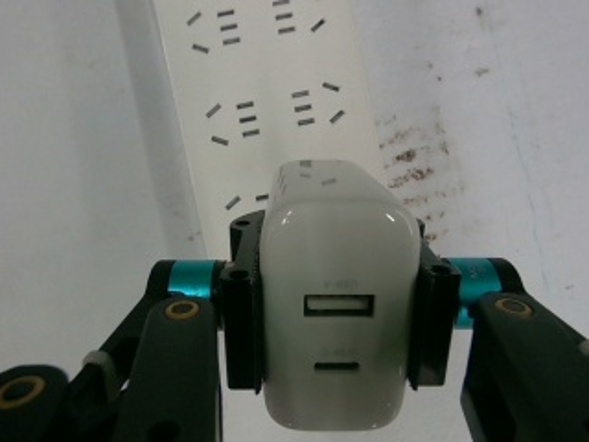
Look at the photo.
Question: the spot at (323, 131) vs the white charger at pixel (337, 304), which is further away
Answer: spot at (323, 131)

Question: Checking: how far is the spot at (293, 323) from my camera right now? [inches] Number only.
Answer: 3.1

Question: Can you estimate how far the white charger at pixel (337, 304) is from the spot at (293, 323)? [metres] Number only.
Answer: 0.009

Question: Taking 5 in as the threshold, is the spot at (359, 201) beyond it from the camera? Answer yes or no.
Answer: no

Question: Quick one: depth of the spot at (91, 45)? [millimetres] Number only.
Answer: 199

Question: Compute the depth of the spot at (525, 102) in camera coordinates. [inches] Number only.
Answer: 8.4

